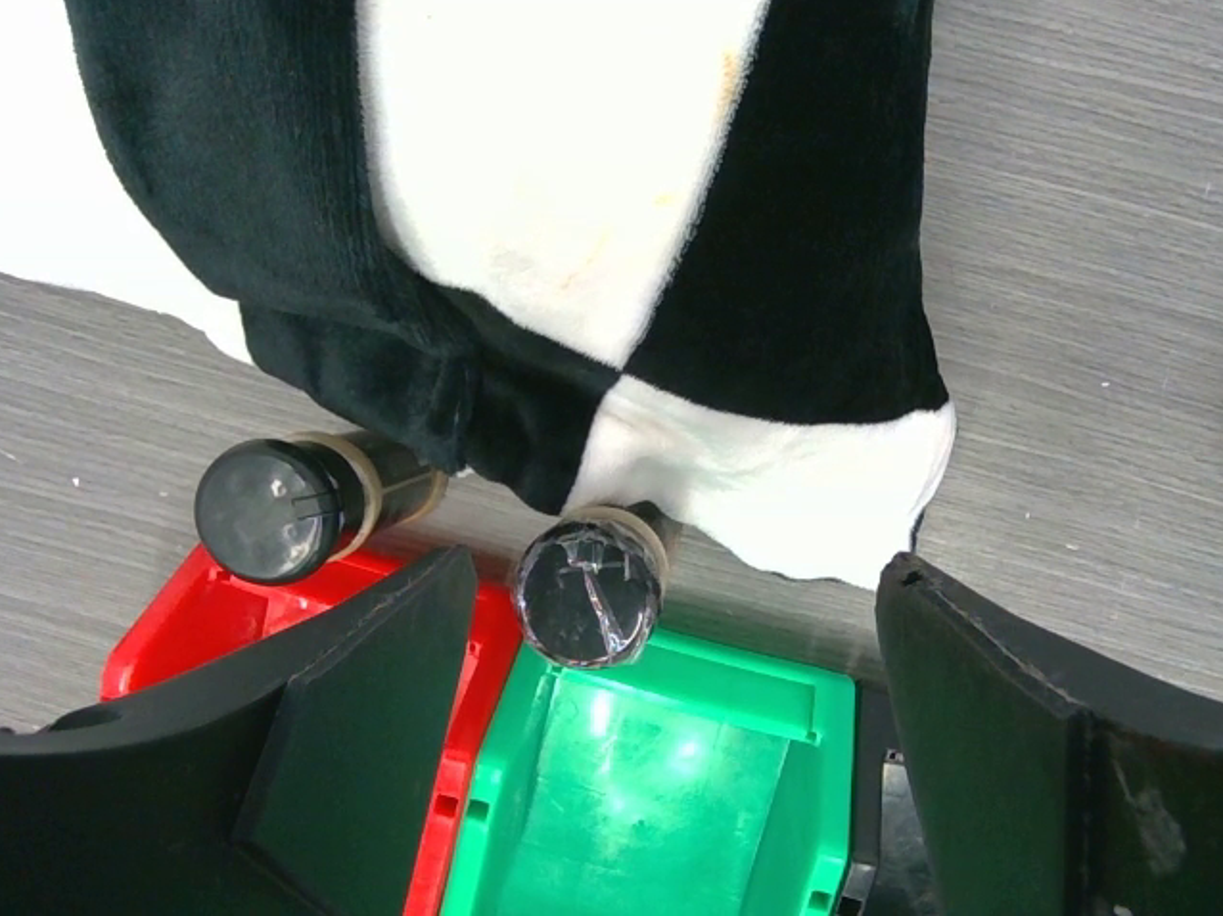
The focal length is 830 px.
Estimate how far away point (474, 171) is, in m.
0.170
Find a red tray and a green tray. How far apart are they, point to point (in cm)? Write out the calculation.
Red tray: at (211, 614), depth: about 29.6 cm
Green tray: at (662, 771), depth: about 33.8 cm
Gap across the image: about 17.6 cm
Depth gap = 33.8 - 29.6 = 4.2 cm
Straight-line distance = sqrt(gap across the image^2 + depth gap^2) = sqrt(17.6^2 + 4.2^2) = 18.1 cm
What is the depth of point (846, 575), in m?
0.307
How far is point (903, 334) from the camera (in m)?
0.241
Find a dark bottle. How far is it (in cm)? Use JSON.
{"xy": [301, 493], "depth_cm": 22.4}
